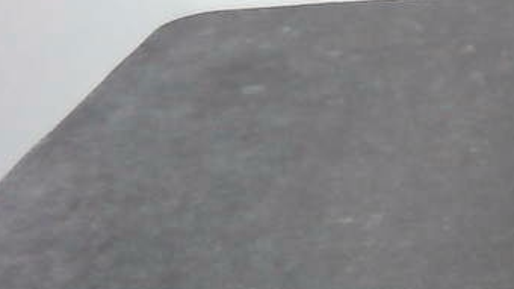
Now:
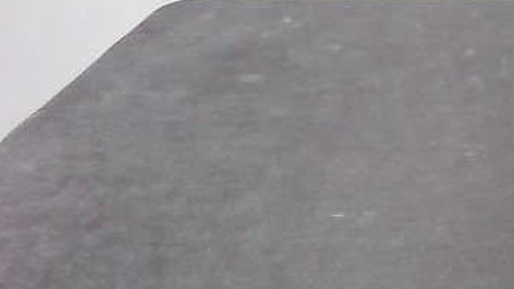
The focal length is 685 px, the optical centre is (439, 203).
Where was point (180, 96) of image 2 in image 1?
[184, 112]
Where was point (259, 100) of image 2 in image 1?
[262, 111]
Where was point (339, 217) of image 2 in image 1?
[346, 222]
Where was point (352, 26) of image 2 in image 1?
[351, 30]
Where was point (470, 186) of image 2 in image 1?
[476, 183]
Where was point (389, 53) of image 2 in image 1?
[389, 55]
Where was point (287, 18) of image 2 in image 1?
[287, 27]
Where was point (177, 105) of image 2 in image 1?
[182, 121]
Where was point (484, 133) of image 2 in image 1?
[487, 129]
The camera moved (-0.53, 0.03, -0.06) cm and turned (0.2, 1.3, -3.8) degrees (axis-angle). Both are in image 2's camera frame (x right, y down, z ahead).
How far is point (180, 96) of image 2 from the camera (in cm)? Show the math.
In image 1: (184, 112)
Lens distortion: small
With the camera's turn undone = (184, 112) rotated by (-0.2, -1.3, 3.8) degrees = (173, 96)
Parallax in x = 173 - 180 = -7 px, too small to triangulate
Depth ≈ 50.4 cm
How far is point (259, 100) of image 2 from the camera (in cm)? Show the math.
In image 1: (262, 111)
Lens distortion: small
With the camera's turn undone = (262, 111) rotated by (-0.2, -1.3, 3.8) degrees = (252, 101)
Parallax in x = 252 - 259 = -7 px, too small to triangulate
Depth ≈ 49.6 cm
